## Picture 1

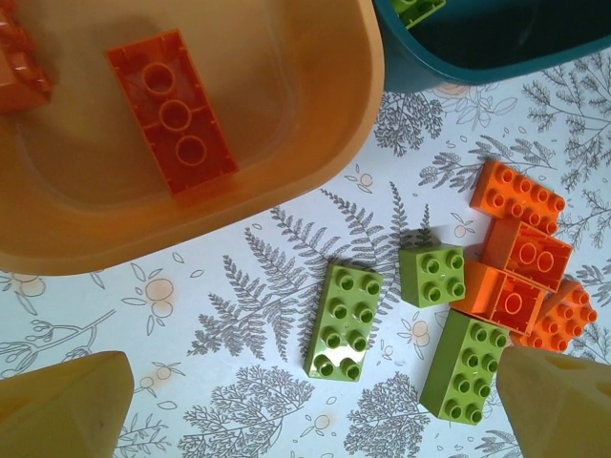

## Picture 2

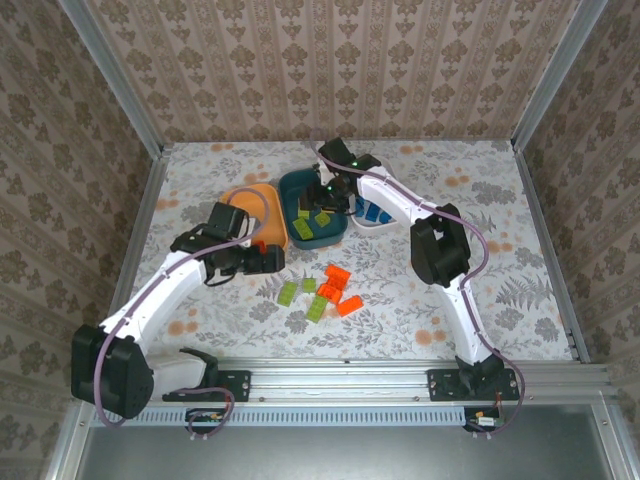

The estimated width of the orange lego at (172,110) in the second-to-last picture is 3.0 cm.
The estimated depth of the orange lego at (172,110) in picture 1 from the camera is 15.8 cm.
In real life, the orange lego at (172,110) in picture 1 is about 6.2 cm long.
